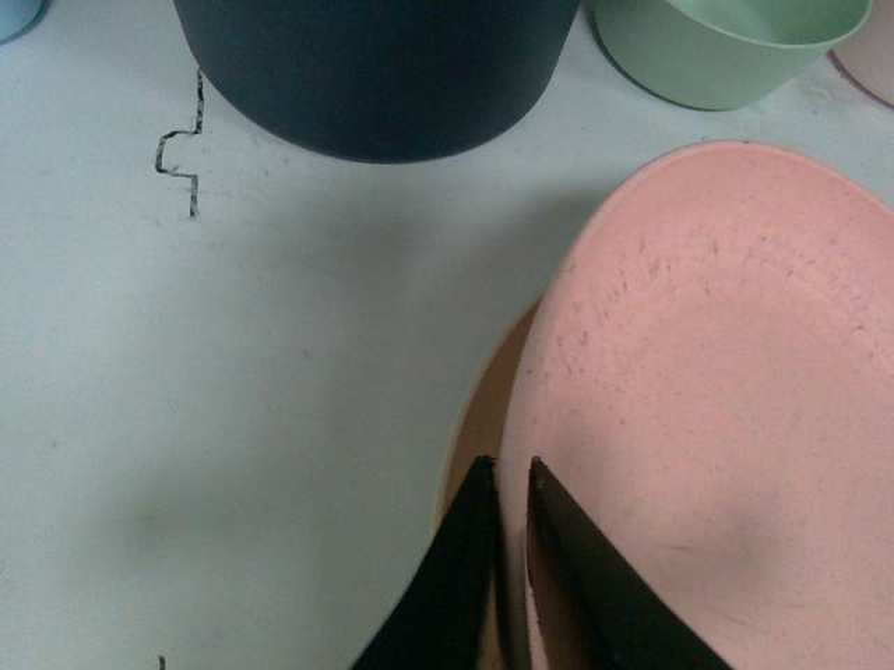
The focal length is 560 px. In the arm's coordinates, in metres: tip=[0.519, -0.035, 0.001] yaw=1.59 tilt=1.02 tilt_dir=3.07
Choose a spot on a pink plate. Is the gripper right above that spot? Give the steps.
Pink plate: pixel (703, 390)
Where the gripper would land: (495, 460)
Error right in the image: about 0.069 m
Error up in the image: about 0.034 m
Image right, in the arm's axes = (cos(yaw), sin(yaw)) = (cos(1.59), sin(1.59)) = (-0.019, 1.000)
Image up, in the arm's axes = (-sin(yaw), cos(yaw)) = (-1.000, -0.019)
Move = error right * image right + error up * image up = 0.069 * (-0.019, 1.000) + 0.034 * (-1.000, -0.019) = (-0.035, 0.068) m
New position = tip + move = (0.519, -0.035) + (-0.035, 0.068) = (0.484, 0.033) m
Length of the move = sqrt((-0.035)^2 + 0.068^2) = 0.076 m
Lined up (within 0.02 m)? 0.076 >= 0.02, so no
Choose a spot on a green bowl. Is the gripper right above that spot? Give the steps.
Green bowl: pixel (706, 55)
Where the gripper would land: (495, 460)
Error right in the image: about 0.101 m
Error up in the image: about 0.182 m
Image right, in the arm's axes = (cos(yaw), sin(yaw)) = (cos(1.59), sin(1.59)) = (-0.019, 1.000)
Image up, in the arm's axes = (-sin(yaw), cos(yaw)) = (-1.000, -0.019)
Move = error right * image right + error up * image up = 0.101 * (-0.019, 1.000) + 0.182 * (-1.000, -0.019) = (-0.184, 0.098) m
New position = tip + move = (0.519, -0.035) + (-0.184, 0.098) = (0.335, 0.063) m
Length of the move = sqrt((-0.184)^2 + 0.098^2) = 0.208 m
Lined up (within 0.02 m)? 0.208 >= 0.02, so no
